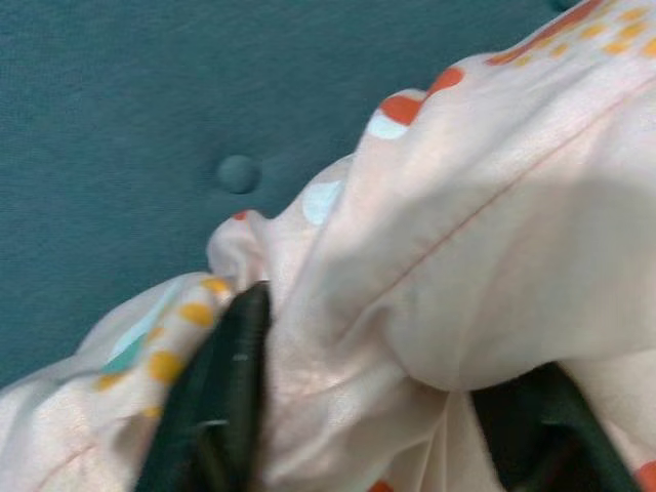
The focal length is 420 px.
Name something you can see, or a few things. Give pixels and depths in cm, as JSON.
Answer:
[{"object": "gathered fabric", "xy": [411, 286], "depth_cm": 7.0}]

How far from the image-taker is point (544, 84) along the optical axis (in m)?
0.082

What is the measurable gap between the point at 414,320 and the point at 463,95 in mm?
57

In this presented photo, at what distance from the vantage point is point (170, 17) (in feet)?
0.614

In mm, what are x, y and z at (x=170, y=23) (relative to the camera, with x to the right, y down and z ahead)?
(-72, -100, 188)

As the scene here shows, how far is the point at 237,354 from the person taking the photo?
0.079m

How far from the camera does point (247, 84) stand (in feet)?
0.713

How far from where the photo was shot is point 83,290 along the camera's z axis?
229 millimetres

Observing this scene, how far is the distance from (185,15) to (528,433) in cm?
20.7

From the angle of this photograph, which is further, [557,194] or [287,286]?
[287,286]

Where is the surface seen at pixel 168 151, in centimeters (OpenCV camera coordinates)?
(-8.3, -4.7, 21.5)

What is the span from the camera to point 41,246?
0.209 m

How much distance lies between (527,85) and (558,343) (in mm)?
53

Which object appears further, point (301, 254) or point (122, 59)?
point (122, 59)

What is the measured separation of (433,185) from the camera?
3.06 inches

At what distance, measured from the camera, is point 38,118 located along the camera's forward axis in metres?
0.183

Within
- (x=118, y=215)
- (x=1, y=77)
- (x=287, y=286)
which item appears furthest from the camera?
(x=118, y=215)

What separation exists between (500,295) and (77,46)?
7.80 inches
